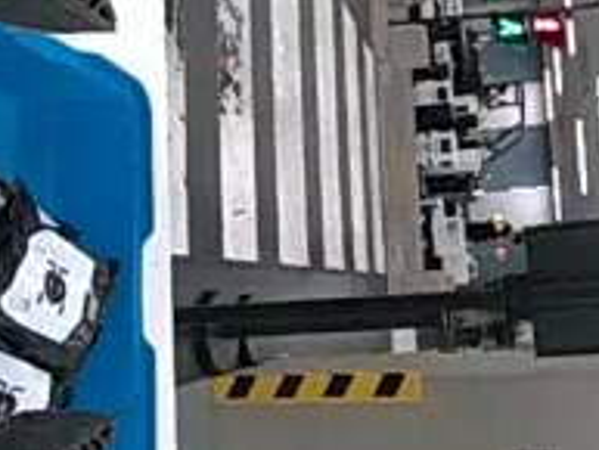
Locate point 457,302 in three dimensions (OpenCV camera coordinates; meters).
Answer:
(0.394, 0.192, 1.645)

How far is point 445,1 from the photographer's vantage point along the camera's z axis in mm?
7851

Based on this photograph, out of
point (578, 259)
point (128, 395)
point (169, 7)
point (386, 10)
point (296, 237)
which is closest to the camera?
point (128, 395)

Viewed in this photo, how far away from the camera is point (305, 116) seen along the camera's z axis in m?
4.11

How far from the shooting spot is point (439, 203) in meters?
9.37

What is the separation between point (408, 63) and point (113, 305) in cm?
715.2

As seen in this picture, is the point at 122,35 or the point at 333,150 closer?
the point at 122,35

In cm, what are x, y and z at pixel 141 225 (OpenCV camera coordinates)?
(-12.0, 0.0, 53.0)

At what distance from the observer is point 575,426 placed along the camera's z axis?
7.285 feet

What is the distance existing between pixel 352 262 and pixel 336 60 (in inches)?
60.12

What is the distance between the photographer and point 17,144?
0.50m

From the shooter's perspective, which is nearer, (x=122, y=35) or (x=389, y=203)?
(x=122, y=35)

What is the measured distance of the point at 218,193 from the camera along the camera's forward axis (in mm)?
2812

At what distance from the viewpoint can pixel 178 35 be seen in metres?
2.54

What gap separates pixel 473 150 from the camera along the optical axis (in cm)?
909.7

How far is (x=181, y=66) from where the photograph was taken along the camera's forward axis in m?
2.54

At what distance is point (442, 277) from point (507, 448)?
577.4 centimetres

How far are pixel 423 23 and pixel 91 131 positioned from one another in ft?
23.93

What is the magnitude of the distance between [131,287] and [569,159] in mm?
8282

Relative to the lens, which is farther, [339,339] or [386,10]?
[386,10]

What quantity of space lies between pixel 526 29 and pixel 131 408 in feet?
23.87

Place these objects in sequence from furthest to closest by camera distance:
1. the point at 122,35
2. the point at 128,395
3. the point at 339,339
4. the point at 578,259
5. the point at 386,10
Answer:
the point at 386,10
the point at 339,339
the point at 578,259
the point at 122,35
the point at 128,395

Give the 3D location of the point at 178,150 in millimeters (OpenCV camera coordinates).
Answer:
(-430, -270, 2480)
